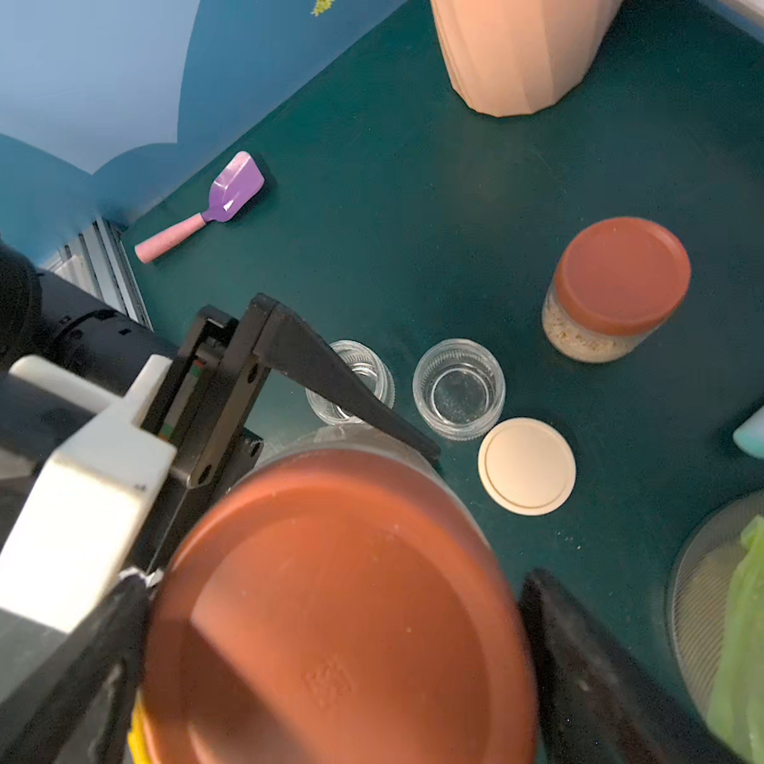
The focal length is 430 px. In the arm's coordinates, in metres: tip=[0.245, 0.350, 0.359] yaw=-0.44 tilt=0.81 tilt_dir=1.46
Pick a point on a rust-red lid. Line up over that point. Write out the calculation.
Rust-red lid: pixel (324, 581)
Where the gripper would land: (324, 601)
Offset right in the picture ≈ 0.006 m
Offset up in the picture ≈ 0.007 m
Picture right, in the arm's axes = (cos(yaw), sin(yaw)) = (cos(-0.44), sin(-0.44)) = (0.905, -0.426)
Picture up, in the arm's axes = (-sin(yaw), cos(yaw)) = (0.426, 0.905)
Move = offset right · picture right + offset up · picture up = 0.006 · (0.905, -0.426) + 0.007 · (0.426, 0.905) = (0.008, 0.004) m
Target = tip + move = (0.245, 0.350) + (0.008, 0.004) = (0.253, 0.354) m
Length of the move = √(0.008² + 0.004²) = 0.009 m
Lined up to begin with (within 0.02 m)? 0.009 < 0.02, so yes
